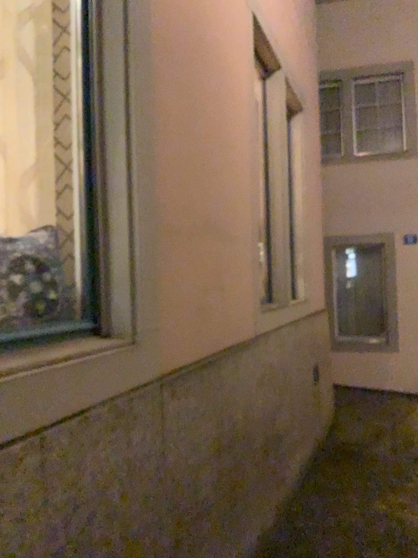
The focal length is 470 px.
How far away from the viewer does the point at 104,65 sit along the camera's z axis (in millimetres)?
1632

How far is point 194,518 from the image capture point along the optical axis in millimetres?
1893

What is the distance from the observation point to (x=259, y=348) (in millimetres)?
2986

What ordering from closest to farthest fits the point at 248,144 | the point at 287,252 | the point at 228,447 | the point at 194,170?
the point at 194,170
the point at 228,447
the point at 248,144
the point at 287,252

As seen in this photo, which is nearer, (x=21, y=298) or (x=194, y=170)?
(x=21, y=298)

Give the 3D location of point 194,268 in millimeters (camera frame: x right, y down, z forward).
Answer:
(-64, -22, 2113)

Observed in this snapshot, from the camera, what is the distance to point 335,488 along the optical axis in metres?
3.74

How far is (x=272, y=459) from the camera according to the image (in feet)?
10.2

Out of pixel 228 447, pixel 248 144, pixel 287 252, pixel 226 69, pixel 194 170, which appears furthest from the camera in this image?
pixel 287 252

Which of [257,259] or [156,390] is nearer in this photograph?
[156,390]

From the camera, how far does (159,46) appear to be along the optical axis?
1845mm

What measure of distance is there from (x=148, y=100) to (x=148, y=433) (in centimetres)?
117

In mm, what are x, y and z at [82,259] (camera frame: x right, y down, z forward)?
(-427, -46, 1601)

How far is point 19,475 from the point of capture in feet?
3.39

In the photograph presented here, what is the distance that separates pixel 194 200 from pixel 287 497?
7.90 ft

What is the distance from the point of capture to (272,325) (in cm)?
340

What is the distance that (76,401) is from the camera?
4.11ft

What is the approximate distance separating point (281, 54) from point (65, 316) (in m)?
3.62

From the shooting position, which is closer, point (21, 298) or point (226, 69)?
point (21, 298)

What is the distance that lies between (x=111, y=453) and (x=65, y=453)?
0.70ft

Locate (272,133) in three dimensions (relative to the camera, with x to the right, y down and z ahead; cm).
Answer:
(53, -116, 389)

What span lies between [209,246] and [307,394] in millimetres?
2898

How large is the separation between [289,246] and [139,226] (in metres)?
2.80
